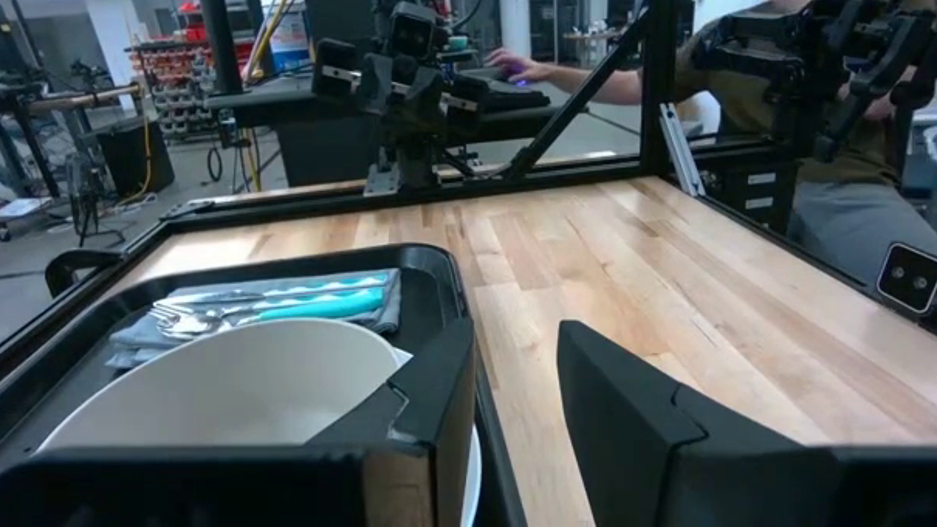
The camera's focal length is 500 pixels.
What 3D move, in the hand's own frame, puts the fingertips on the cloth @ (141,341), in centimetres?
left by 29.2, then down by 16.0, then forward by 27.5

